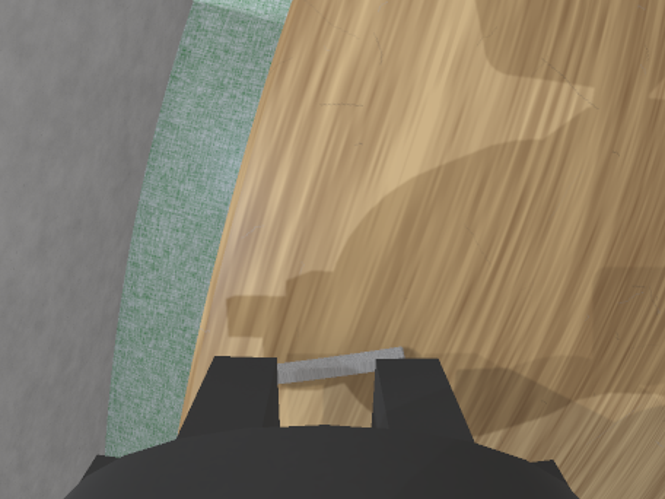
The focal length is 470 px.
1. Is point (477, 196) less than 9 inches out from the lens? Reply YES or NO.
YES
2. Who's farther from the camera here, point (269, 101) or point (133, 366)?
Point (133, 366)
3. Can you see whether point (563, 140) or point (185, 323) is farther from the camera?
Point (185, 323)
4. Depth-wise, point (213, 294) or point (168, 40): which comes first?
Point (213, 294)
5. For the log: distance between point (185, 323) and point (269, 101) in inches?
40.9 inches
